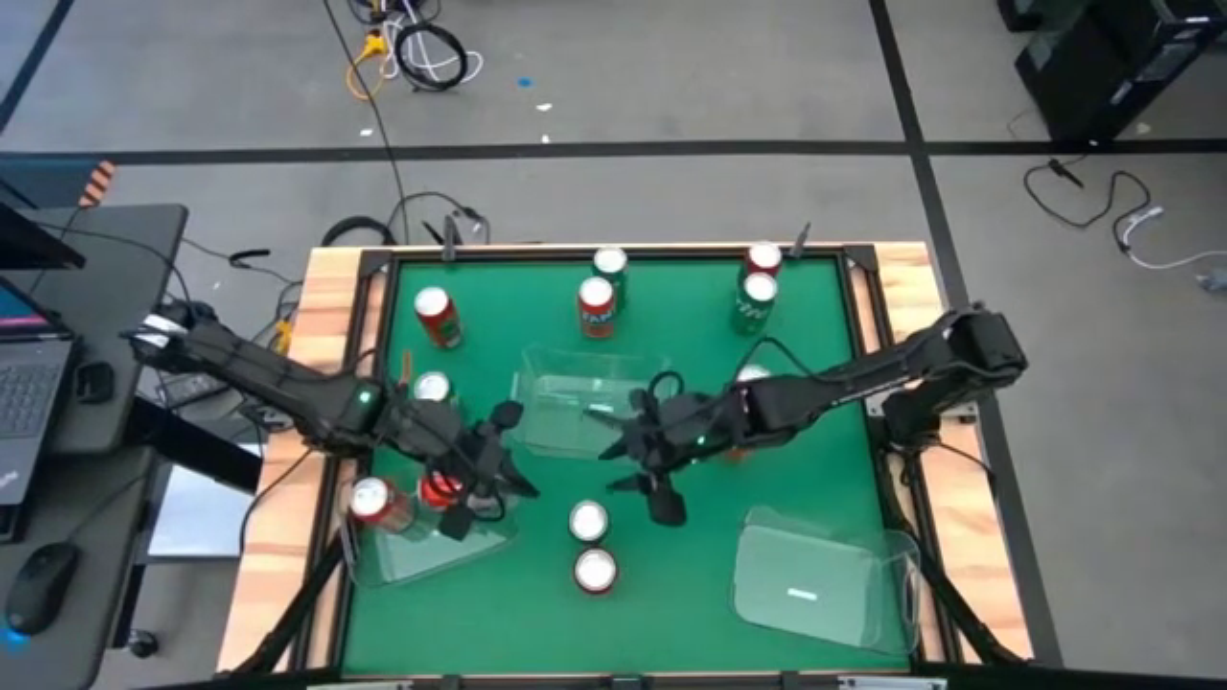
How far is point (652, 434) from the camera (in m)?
0.75
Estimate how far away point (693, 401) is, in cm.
69.3
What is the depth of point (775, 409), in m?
0.71
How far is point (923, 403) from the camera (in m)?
0.84
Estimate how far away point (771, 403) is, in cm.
71.7
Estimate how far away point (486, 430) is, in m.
0.73
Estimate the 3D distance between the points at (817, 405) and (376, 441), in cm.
50.6
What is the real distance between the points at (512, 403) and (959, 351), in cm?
54.4
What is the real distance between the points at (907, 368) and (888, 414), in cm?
29.8
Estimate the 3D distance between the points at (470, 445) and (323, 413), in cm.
17.1
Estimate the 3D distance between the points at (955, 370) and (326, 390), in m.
0.71
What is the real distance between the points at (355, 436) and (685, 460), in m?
0.40
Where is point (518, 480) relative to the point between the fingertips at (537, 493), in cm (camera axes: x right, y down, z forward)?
-2.3, -2.2, -1.9
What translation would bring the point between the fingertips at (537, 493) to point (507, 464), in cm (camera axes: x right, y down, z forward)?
-3.5, -4.5, -3.5
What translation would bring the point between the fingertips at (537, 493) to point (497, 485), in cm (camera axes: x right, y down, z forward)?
-4.5, -2.1, -4.5
